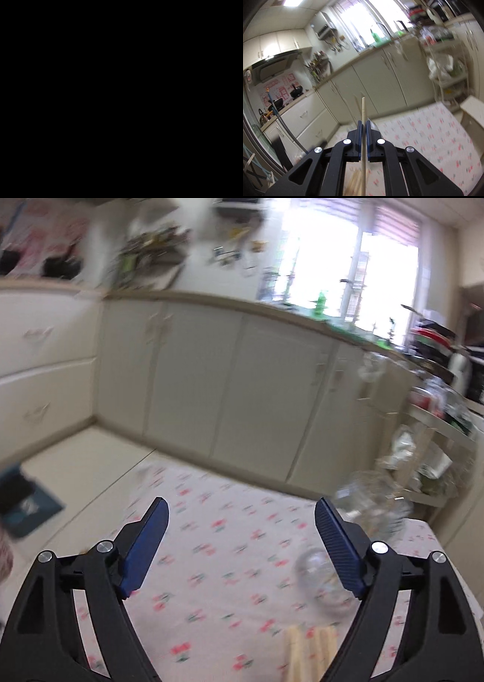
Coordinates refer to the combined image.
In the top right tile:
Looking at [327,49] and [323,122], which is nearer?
[323,122]

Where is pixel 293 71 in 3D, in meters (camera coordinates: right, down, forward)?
(-1.492, -0.626, 1.461)

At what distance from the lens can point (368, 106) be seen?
1161 mm

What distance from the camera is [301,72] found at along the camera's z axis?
164.1 cm

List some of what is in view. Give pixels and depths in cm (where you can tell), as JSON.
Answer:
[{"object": "white stool", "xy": [473, 111]}, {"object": "wooden chopstick", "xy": [363, 108], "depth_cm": 14.5}]

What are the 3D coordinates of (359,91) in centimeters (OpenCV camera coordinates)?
(-5.5, -11.0, 108.9)

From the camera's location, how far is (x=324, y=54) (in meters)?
1.505

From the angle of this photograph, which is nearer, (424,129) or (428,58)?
(424,129)

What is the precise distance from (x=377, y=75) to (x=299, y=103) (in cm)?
105.0

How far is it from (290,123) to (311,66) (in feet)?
4.163

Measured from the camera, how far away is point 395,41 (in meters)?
0.655

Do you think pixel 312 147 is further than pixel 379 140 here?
Yes

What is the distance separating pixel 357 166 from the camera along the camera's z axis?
0.238 m

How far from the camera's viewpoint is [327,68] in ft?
5.262

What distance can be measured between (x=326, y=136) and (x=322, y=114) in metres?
0.356

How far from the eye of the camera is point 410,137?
0.800ft

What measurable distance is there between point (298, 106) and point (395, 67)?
4.065ft

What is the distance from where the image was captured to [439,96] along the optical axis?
65.8cm
